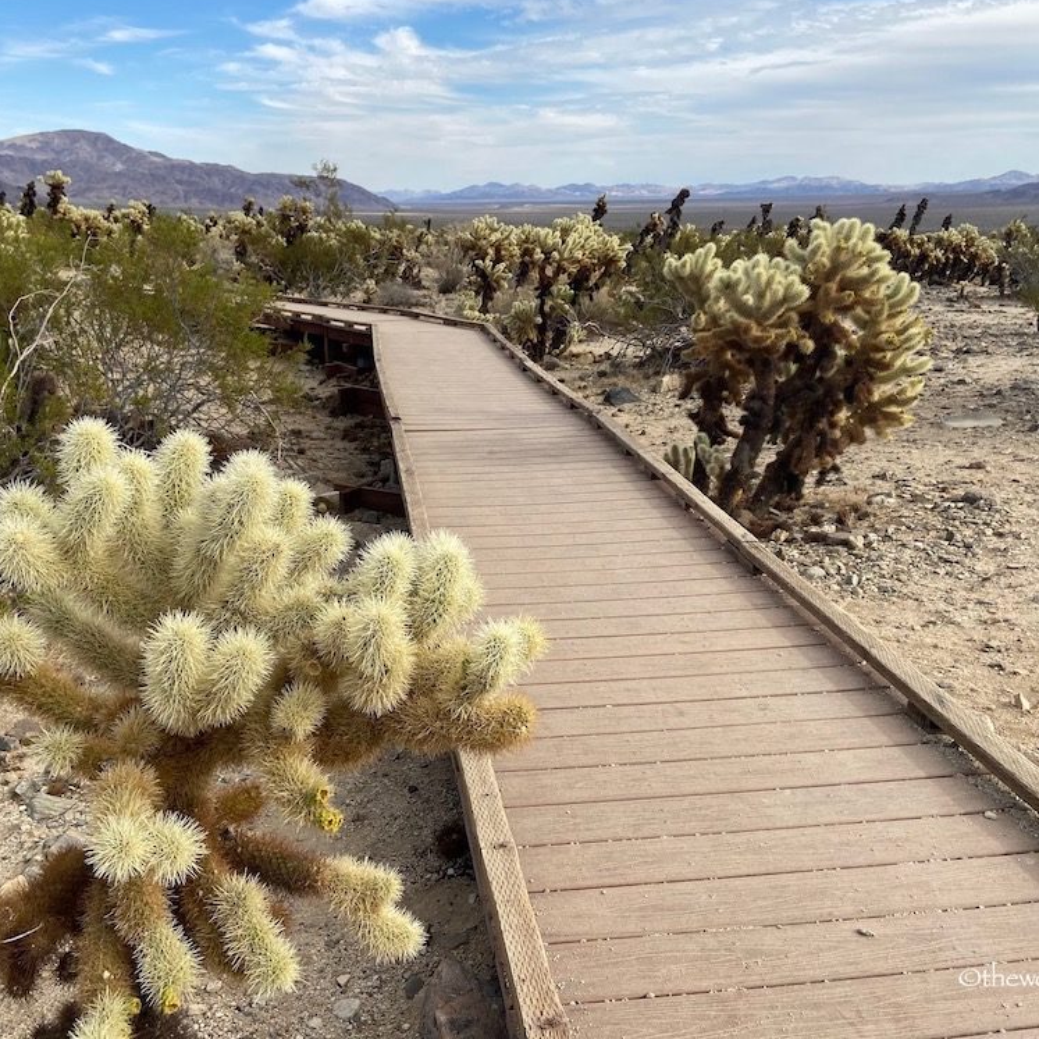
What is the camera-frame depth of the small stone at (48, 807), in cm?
449.2
